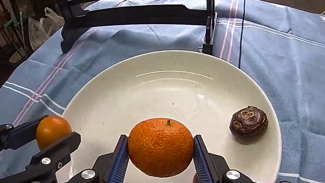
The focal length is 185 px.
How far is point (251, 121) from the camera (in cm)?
17.1
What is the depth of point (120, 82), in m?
0.27
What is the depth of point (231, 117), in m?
0.21
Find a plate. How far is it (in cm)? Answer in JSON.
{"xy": [259, 177], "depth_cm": 14.3}
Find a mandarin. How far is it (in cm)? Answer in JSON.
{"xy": [160, 148], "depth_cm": 10.4}
